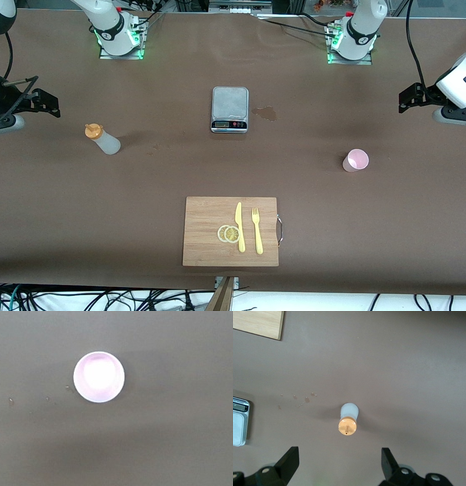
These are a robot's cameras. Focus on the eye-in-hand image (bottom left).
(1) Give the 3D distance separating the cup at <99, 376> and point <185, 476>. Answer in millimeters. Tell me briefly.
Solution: The segment joining the cup at <99, 376> and point <185, 476> has a length of 251 mm.
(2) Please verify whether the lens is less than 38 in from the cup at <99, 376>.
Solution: yes
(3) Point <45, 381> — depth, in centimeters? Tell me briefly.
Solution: Relative to the camera, point <45, 381> sits at a depth of 55.8 cm.
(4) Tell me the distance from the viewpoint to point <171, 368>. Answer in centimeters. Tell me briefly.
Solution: The range from the camera to point <171, 368> is 56.8 cm.
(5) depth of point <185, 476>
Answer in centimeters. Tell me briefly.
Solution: The z-distance from the camera to point <185, 476> is 61.4 cm.
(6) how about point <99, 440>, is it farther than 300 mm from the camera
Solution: yes
